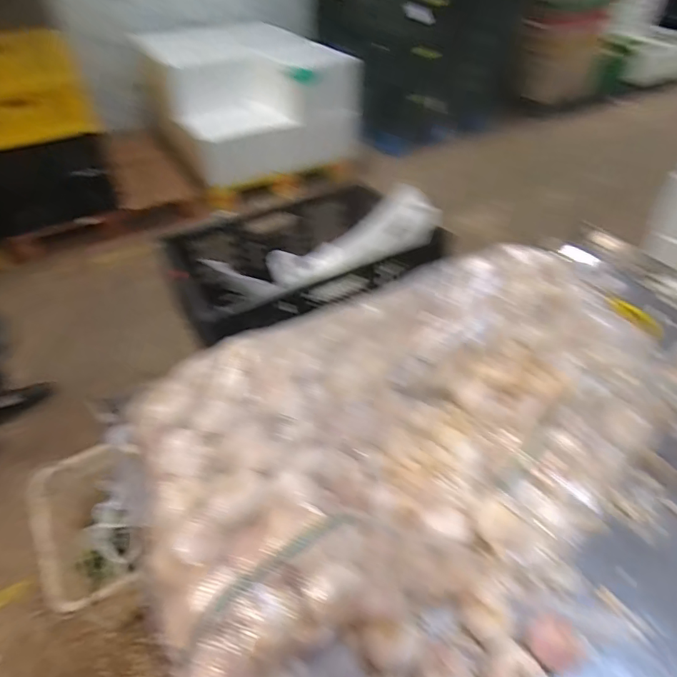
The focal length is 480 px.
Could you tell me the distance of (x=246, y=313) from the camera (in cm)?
95.9

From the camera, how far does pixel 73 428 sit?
180.1 cm

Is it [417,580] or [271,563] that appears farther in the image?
[417,580]

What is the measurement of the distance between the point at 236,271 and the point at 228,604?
913 millimetres

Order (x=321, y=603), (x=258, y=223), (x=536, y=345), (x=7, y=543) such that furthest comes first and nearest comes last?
1. (x=7, y=543)
2. (x=258, y=223)
3. (x=536, y=345)
4. (x=321, y=603)

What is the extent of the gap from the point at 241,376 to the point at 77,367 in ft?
4.876

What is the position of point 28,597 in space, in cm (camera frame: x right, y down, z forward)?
(-84.1, 70.3, 129.7)

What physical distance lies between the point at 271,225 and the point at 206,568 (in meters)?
0.943

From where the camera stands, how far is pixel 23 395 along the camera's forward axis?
5.801ft

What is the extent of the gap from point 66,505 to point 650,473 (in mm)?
1365

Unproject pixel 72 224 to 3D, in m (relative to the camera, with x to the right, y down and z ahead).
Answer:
(-1.339, -0.573, 2.405)

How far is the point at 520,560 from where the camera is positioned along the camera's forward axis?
56.5 centimetres

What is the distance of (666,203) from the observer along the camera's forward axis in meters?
2.120

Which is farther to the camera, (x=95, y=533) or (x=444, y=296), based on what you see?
(x=95, y=533)

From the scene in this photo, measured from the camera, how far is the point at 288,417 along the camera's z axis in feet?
1.904

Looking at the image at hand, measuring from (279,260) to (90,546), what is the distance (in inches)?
36.51

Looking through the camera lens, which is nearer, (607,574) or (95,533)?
(607,574)

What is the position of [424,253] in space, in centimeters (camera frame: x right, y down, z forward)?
(20.2, -20.0, 112.2)

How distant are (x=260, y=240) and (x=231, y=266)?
10.4 cm

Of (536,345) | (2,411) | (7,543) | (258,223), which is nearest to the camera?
(536,345)

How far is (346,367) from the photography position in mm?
663

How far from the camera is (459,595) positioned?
0.537m

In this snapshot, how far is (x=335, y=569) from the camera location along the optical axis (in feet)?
1.503
